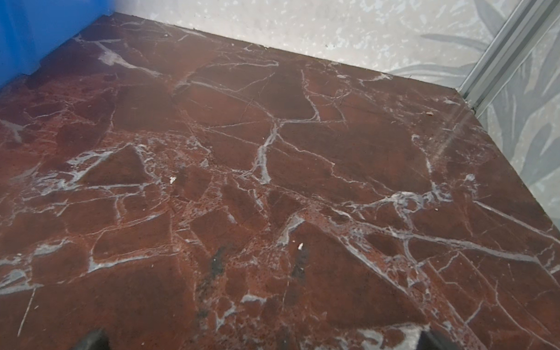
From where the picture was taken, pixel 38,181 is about 8 inches away.
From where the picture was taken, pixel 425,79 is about 19 inches away.
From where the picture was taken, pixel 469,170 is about 13 inches away.
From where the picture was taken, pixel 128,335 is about 6 inches away.
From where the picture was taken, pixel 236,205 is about 9 inches away.
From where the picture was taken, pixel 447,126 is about 15 inches away.
